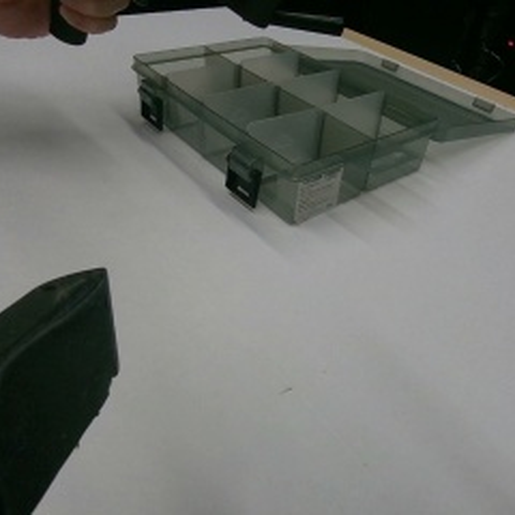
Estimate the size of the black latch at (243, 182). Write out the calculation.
True span ≈ 3.1 cm
Edge pixels: (243, 151), (243, 202)
Apparent span = 202 - 151 = 51 px
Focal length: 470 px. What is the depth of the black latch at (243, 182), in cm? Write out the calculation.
Depth = focal length × true span / apparent span = 470 × 3.1 / 51 = 28.6 cm
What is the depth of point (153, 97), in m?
0.334
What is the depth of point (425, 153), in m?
0.365
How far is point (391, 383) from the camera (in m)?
0.198
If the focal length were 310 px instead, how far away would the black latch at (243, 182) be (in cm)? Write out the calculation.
Depth = focal length × true span / apparent span = 310 × 3.1 / 51 = 18.8 cm
